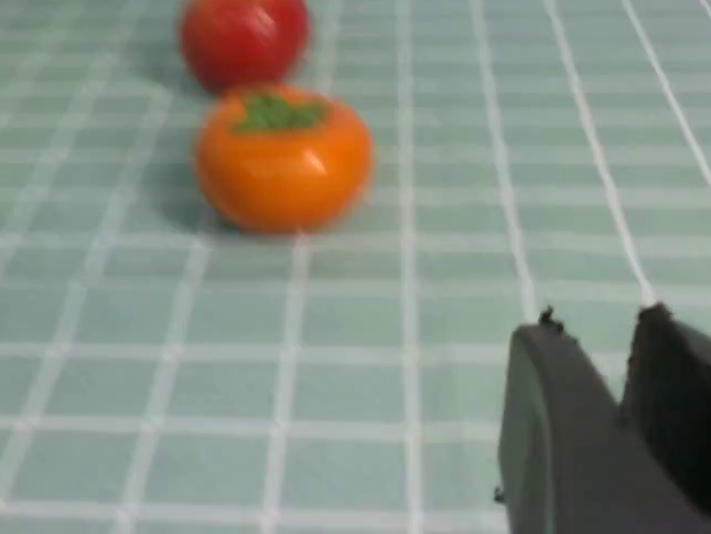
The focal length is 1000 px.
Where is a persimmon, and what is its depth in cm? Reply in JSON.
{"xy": [287, 140], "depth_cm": 44.8}
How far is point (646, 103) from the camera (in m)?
0.556
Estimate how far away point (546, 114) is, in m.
0.556
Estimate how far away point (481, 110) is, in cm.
56.8
